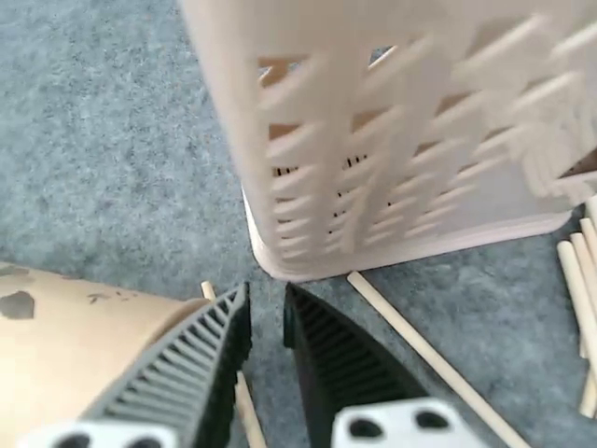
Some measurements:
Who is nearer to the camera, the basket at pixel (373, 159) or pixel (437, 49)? pixel (437, 49)
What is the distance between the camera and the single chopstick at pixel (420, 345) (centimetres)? 16.9 centimetres
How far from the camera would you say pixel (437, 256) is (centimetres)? 18.3 centimetres
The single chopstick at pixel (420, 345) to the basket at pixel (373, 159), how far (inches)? 4.1 inches
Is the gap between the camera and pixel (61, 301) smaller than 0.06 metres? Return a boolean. false
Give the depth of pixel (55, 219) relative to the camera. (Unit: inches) 7.7 inches
